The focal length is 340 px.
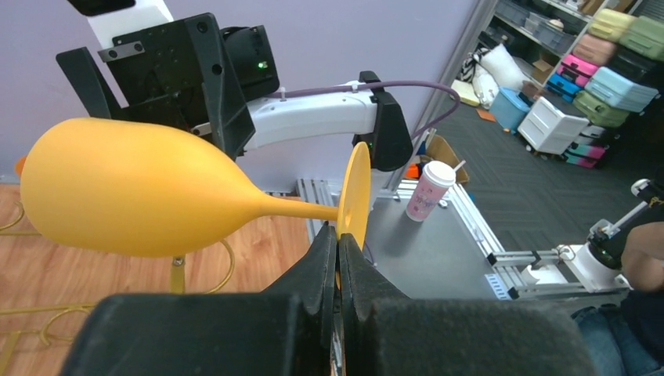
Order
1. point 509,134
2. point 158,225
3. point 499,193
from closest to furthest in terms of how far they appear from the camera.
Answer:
point 158,225 < point 499,193 < point 509,134

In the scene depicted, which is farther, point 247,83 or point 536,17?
point 536,17

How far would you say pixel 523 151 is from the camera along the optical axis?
3547 mm

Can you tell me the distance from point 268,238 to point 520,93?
4041 millimetres

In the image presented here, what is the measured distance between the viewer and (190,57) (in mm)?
274

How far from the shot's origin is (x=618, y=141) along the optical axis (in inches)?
141.63

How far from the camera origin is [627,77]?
316.0 centimetres

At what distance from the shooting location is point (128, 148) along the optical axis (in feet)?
0.549

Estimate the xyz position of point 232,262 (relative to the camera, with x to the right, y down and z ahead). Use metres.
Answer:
(-0.225, 0.151, 0.722)

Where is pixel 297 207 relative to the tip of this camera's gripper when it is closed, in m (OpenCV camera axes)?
(-0.020, -0.010, 0.023)

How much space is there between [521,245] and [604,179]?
2.023 metres

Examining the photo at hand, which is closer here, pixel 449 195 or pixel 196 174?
pixel 196 174

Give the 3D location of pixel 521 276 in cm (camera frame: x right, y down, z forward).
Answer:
(50.5, 23.5, 92.2)

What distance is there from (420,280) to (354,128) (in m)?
0.513

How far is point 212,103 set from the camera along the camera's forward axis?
25.6 cm

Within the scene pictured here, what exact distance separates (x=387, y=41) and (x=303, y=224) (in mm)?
473

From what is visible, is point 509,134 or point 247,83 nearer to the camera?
point 247,83

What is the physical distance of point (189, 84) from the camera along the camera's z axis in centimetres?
28.6

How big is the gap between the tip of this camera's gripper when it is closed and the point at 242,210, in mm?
54

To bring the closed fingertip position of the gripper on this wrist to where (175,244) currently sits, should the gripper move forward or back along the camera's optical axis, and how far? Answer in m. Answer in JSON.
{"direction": "forward", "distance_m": 0.020}

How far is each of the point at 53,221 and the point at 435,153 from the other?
2.144 meters

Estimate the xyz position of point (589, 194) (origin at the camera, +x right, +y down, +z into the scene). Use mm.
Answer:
(2444, 30, 3251)

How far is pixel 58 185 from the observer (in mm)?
162

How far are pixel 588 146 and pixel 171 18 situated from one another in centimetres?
432.1

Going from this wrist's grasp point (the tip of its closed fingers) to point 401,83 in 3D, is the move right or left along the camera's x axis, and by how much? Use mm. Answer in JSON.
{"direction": "right", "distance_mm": 88}

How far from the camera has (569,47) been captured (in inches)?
143.79

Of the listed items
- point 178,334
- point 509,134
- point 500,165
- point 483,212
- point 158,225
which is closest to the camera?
point 178,334
